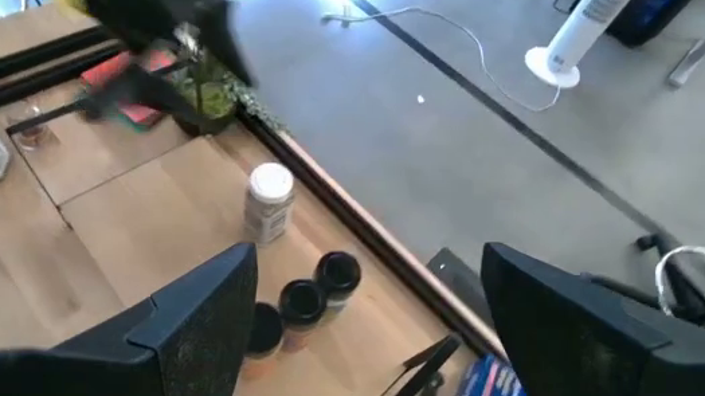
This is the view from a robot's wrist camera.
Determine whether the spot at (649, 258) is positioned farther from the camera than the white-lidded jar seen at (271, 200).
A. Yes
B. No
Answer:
A
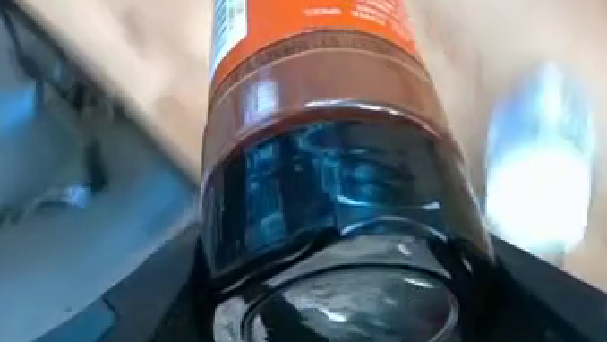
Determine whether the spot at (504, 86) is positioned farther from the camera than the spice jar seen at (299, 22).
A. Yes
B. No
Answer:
A
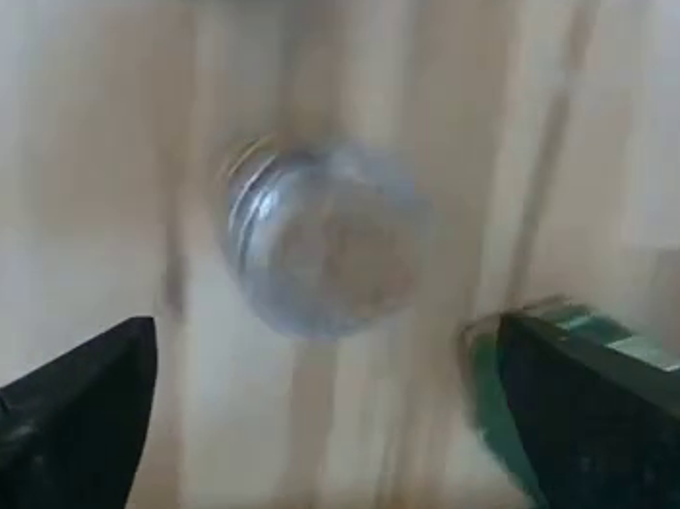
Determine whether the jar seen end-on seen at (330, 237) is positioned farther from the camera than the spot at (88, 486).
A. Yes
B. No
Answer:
A
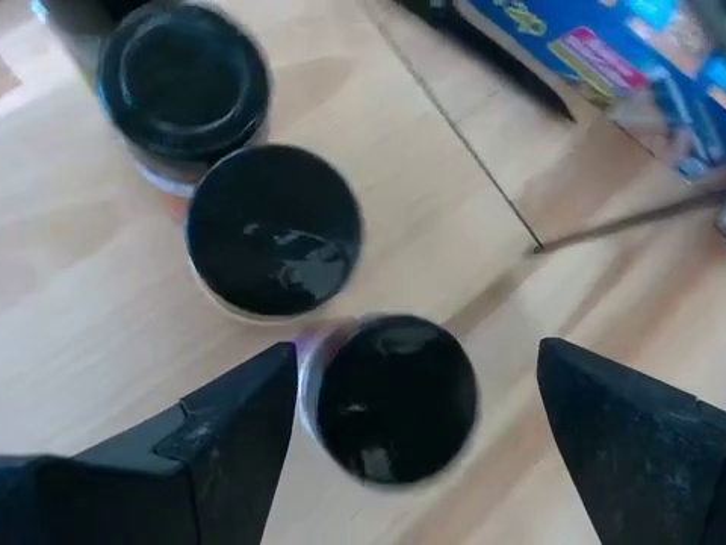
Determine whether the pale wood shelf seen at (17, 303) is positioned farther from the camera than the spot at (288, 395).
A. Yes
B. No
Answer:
A
